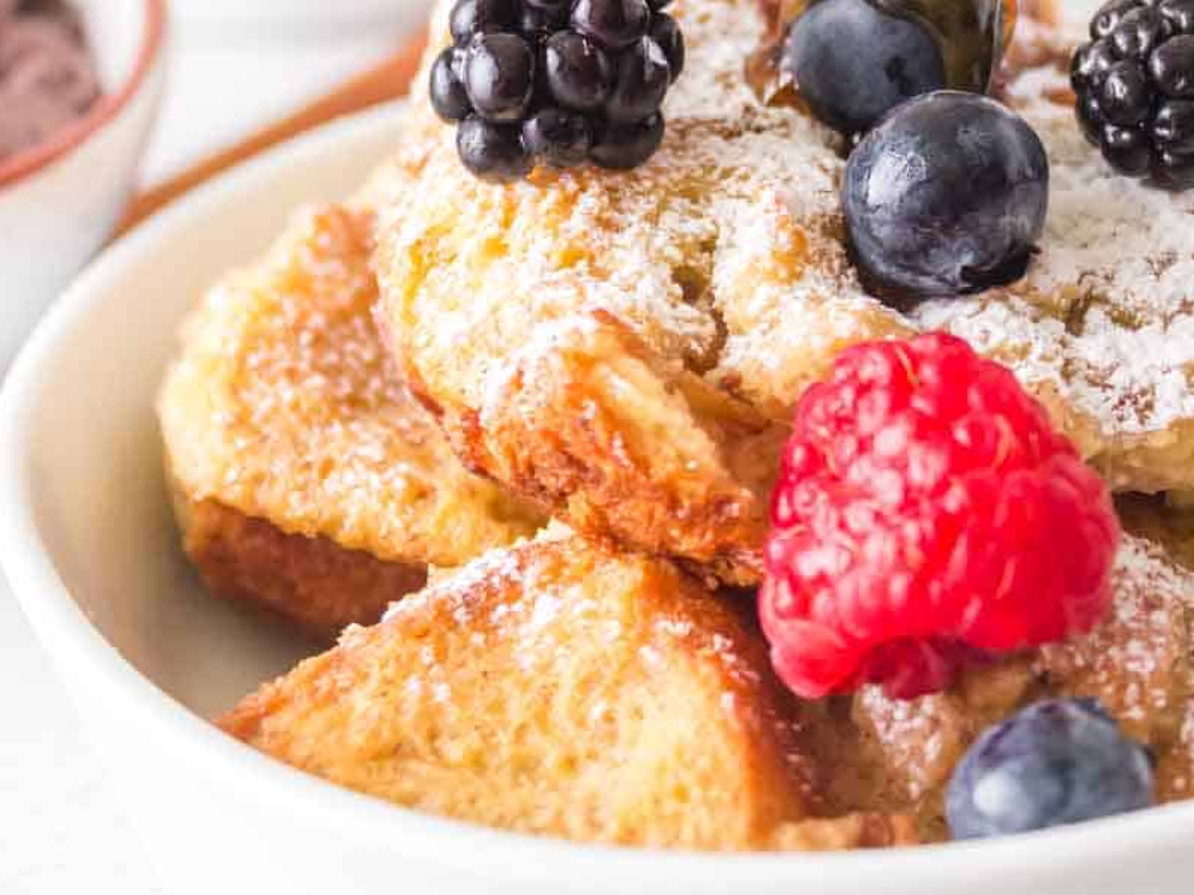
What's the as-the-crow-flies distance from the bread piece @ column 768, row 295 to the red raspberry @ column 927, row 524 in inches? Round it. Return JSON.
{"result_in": 1}
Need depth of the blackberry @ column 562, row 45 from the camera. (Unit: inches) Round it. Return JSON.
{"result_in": 13}
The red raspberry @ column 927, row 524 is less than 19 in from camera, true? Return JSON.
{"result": true}
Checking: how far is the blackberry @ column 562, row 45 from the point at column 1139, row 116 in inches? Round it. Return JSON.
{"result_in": 2}
